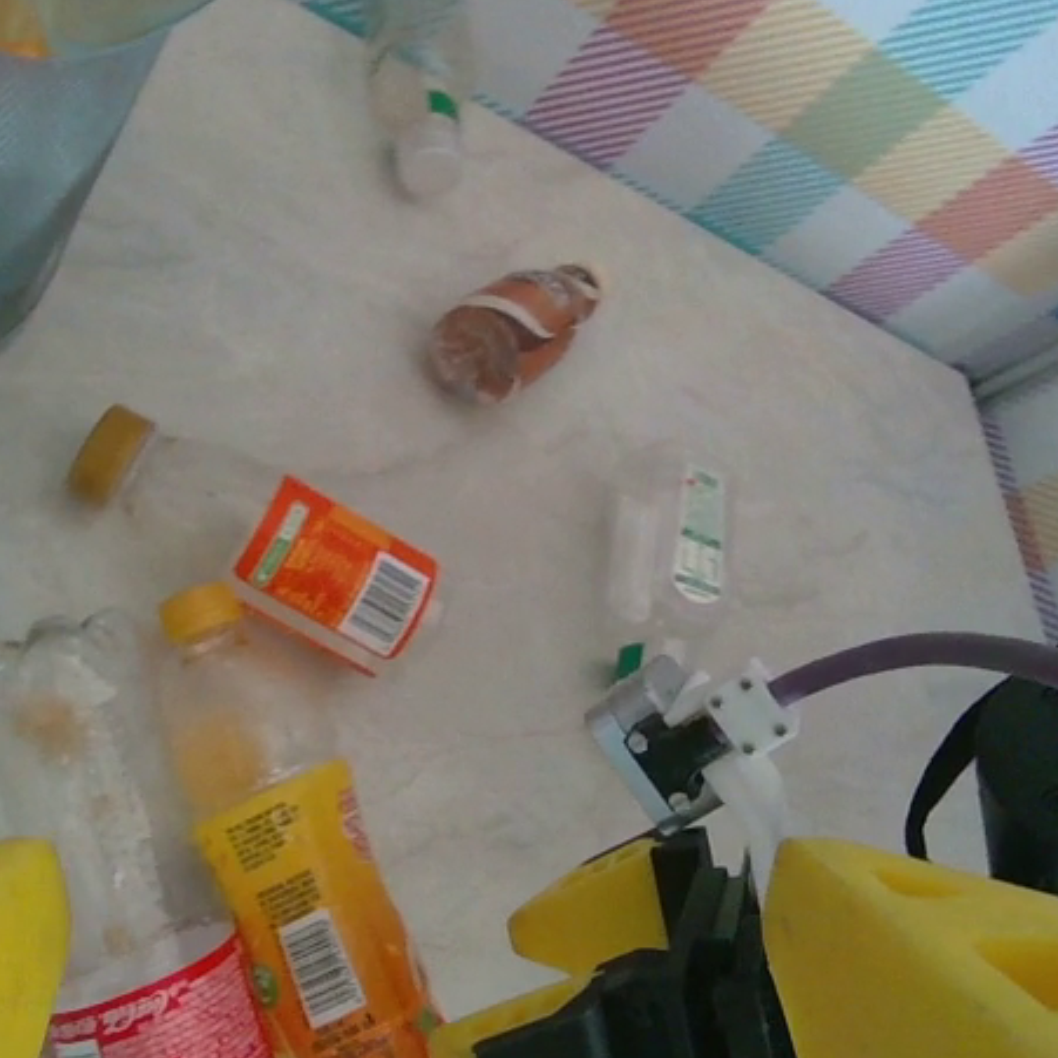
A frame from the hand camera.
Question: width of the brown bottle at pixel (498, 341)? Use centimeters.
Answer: 5.3 cm

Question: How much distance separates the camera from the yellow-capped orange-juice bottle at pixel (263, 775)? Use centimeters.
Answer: 32.6 cm

